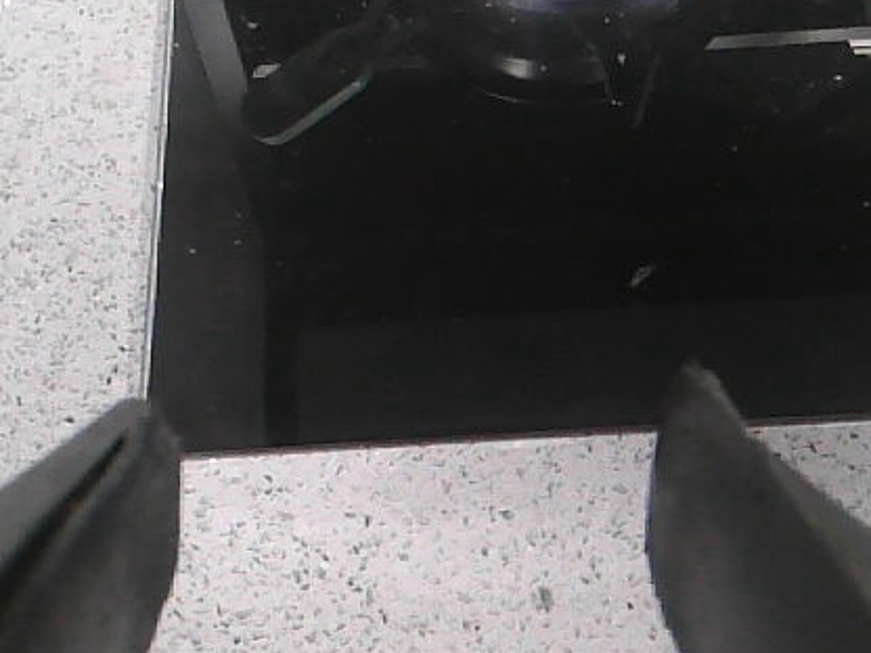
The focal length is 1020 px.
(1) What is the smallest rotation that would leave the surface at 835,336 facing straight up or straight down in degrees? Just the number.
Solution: 1
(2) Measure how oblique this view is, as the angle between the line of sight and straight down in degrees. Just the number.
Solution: 22
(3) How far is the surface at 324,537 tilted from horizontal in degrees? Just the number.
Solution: 0
